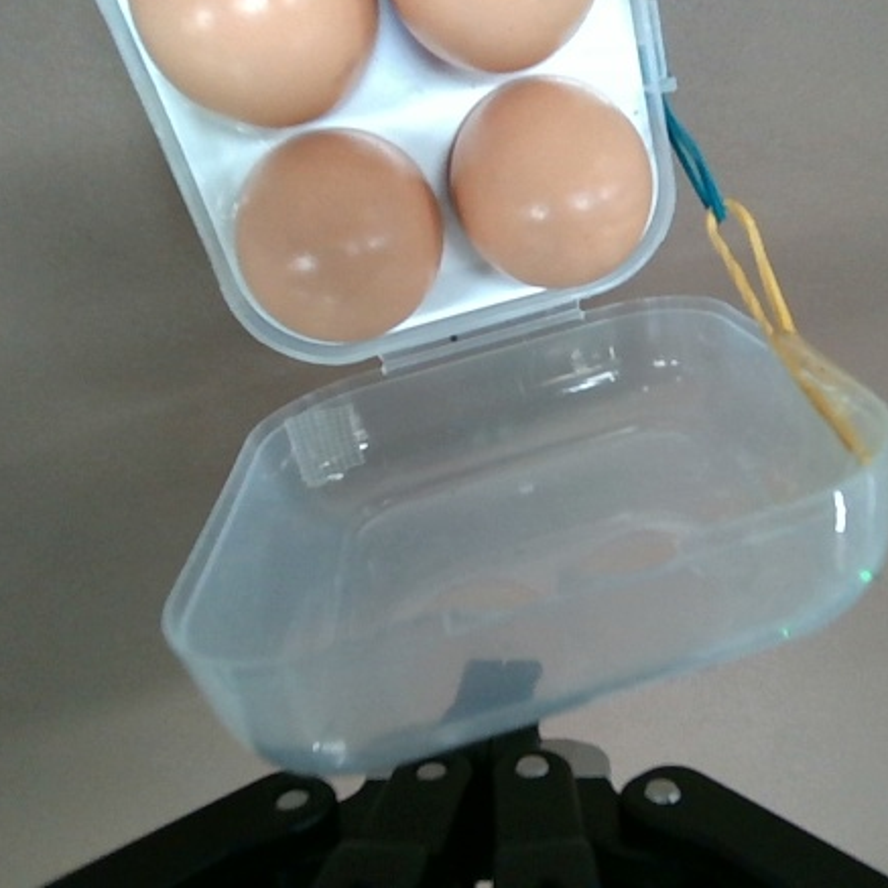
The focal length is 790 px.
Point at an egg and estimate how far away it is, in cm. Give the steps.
Pixel: (255, 5)
Opposite edges: (133, 19), (376, 19)
Size in pixels = 376 − 133 = 243 px
Real size ≈ 4.1 cm
Distance from the camera = focal length × real size ÷ size in pixels = 790 × 4.1 ÷ 243 = 13.3 cm
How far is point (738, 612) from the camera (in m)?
0.12
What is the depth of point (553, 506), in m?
0.20
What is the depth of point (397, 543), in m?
0.20
